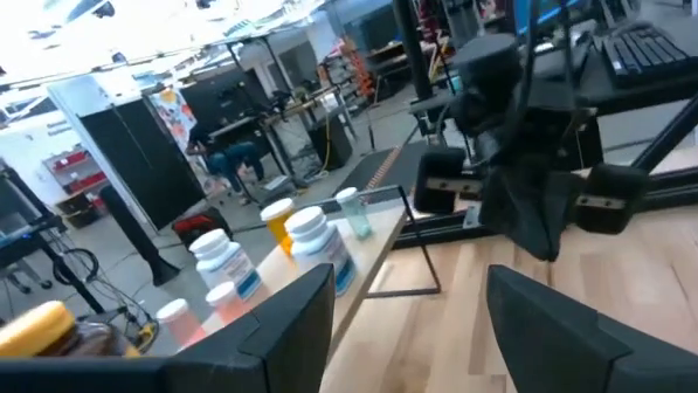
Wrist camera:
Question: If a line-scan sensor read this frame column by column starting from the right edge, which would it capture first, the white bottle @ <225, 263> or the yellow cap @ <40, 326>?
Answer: the white bottle

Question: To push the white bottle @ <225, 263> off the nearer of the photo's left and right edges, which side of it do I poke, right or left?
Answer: right

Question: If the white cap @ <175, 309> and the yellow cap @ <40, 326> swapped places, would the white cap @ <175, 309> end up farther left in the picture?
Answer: yes

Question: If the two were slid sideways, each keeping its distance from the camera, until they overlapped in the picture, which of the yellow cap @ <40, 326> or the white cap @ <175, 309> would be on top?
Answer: the yellow cap

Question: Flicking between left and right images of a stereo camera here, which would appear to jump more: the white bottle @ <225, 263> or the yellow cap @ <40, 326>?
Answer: the yellow cap

